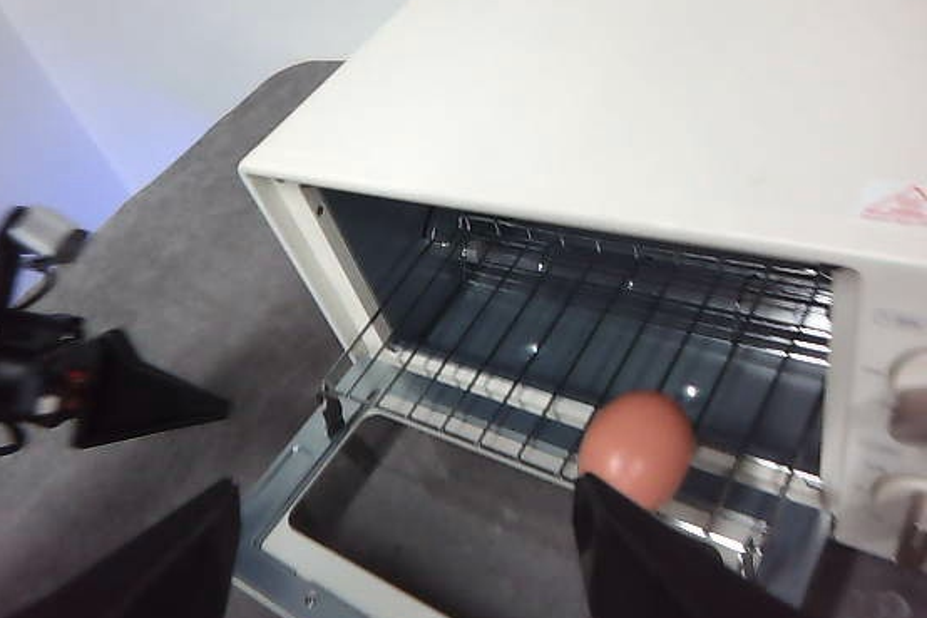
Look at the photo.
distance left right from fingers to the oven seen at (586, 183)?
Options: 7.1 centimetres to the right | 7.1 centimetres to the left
7.1 centimetres to the right
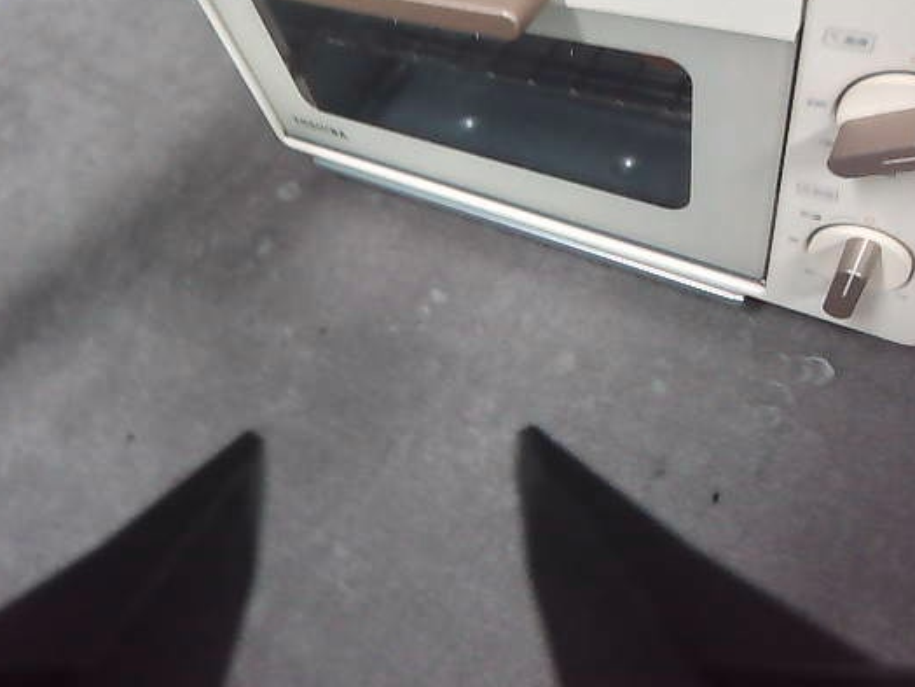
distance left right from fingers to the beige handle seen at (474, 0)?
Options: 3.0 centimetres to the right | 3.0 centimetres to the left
3.0 centimetres to the right
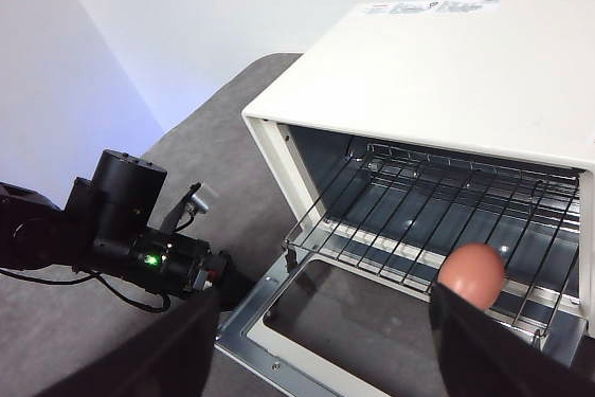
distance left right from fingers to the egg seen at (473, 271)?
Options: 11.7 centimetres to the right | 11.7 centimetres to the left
11.7 centimetres to the right
